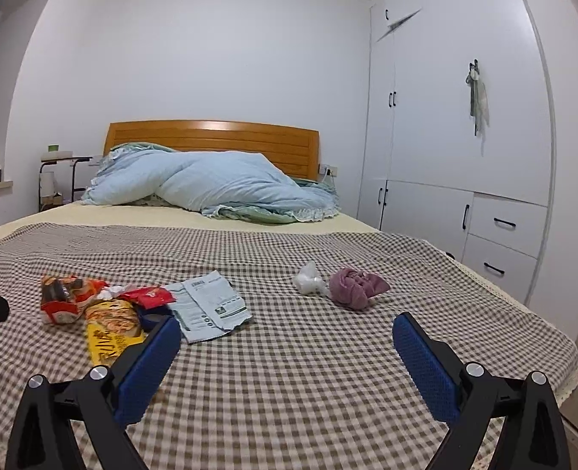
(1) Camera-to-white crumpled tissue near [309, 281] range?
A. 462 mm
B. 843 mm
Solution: A
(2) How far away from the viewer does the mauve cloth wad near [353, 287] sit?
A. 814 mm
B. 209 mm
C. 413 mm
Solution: C
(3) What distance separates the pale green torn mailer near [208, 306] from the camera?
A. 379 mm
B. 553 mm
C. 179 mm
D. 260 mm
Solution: A
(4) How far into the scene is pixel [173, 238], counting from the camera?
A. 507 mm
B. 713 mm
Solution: B
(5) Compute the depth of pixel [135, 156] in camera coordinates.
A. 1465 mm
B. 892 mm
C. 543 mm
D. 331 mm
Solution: A
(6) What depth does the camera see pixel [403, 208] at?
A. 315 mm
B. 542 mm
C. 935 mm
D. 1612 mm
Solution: D
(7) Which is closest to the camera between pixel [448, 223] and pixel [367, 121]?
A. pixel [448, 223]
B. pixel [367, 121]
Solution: A
